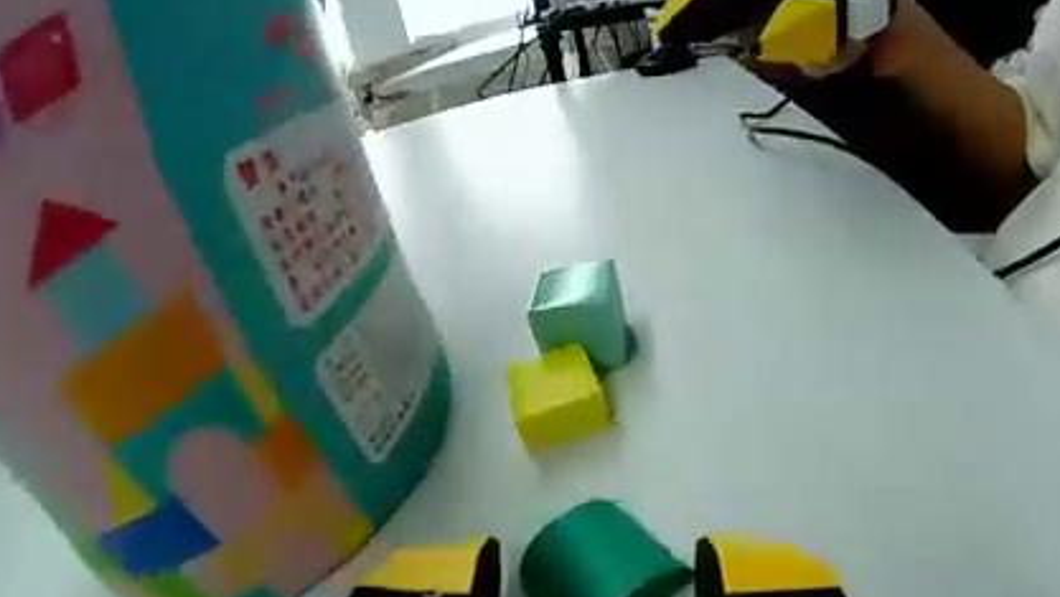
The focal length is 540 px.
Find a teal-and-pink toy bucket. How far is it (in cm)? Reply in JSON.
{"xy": [146, 262], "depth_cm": 8.5}
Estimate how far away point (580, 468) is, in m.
0.159
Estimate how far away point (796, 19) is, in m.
0.185
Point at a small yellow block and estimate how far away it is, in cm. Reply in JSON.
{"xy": [557, 400], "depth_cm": 16.4}
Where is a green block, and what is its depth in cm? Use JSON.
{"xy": [575, 311], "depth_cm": 18.2}
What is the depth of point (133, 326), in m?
0.085
